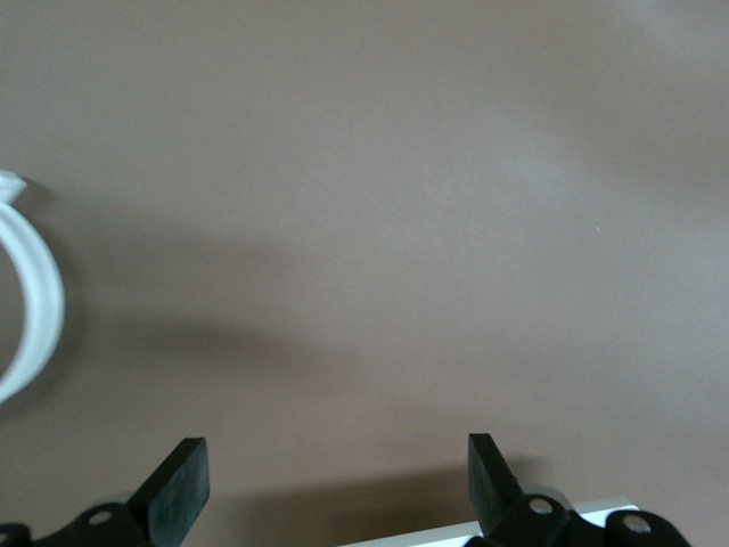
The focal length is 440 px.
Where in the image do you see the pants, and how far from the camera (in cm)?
No pants in view, so I can't say.
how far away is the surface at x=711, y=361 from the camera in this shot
39.4 centimetres
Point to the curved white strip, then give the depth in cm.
x=39, y=298, 26.4 centimetres
